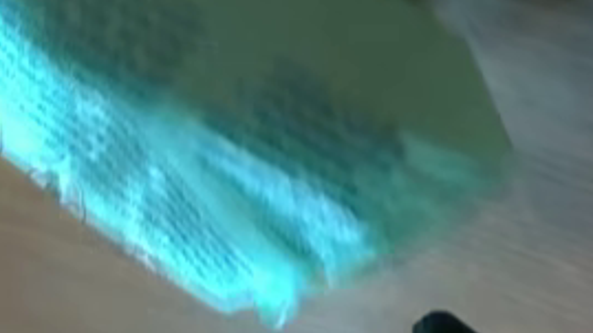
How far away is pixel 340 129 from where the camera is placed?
7.8 cm

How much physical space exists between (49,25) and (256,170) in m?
0.03

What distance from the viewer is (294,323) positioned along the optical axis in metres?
0.18

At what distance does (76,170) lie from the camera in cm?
8.3

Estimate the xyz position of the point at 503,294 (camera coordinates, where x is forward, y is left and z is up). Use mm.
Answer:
(146, -39, -24)

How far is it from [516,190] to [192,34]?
7.0 centimetres

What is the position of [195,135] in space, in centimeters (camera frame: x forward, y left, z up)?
(7.7, 1.1, 0.3)

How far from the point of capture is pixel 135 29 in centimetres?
7.4

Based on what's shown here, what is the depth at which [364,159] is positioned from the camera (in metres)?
0.08

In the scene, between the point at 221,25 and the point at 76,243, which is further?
the point at 76,243

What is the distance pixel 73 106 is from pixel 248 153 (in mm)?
20

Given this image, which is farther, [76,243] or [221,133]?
[76,243]

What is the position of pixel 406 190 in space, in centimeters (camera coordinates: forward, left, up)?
(8.1, -1.2, -0.2)

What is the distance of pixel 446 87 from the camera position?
0.09 m

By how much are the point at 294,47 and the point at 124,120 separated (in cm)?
2.0

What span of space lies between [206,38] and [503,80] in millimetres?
50

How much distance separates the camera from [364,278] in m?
0.16

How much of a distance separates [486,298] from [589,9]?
0.233 ft

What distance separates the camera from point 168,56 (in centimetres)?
7.5

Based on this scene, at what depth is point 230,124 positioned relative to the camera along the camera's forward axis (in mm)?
76
